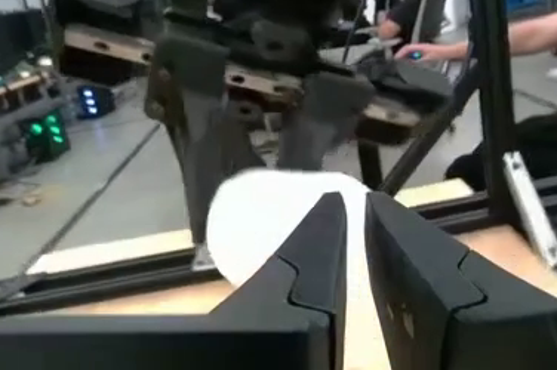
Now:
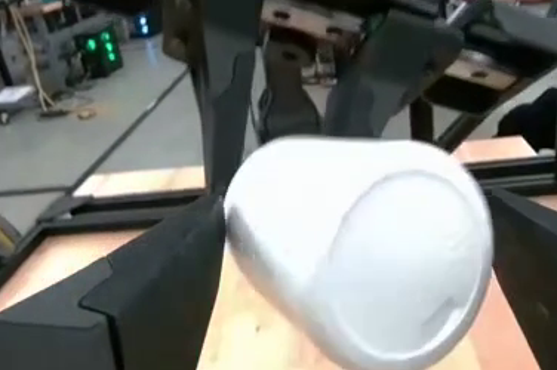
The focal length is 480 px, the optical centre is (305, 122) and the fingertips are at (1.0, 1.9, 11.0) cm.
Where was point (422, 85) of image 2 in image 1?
[349, 125]
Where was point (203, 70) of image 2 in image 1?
[180, 126]
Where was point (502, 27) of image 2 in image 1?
[404, 79]
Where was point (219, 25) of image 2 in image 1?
[192, 90]
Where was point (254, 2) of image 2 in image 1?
[218, 70]
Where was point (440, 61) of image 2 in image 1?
[359, 106]
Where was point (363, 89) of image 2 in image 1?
[304, 132]
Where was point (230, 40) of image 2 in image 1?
[201, 101]
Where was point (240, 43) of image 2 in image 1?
[209, 102]
